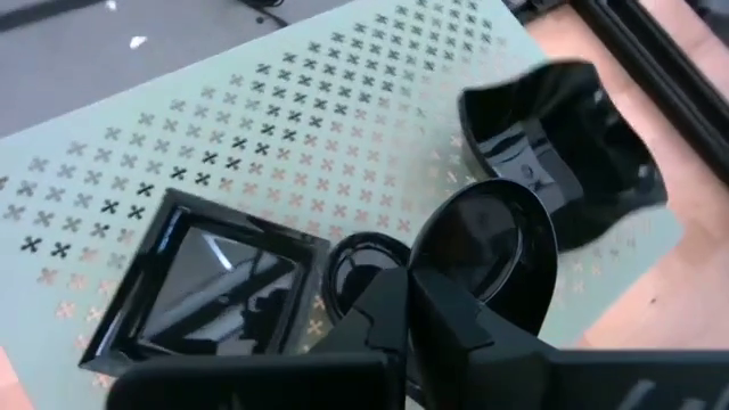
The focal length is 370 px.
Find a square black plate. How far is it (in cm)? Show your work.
Position in the image: (213, 296)
Endpoints: (124, 277), (298, 335)
Apparent size = sqrt((298 - 124)^2 + (335 - 277)^2) = 183 px
Actual size ≈ 6.4 cm
Distance from the camera = focal length * actual size / apparent size = 370 * 6.4 / 183 = 12.9 cm
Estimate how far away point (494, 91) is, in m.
0.18
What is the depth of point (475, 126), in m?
0.19
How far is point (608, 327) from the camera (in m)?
0.36
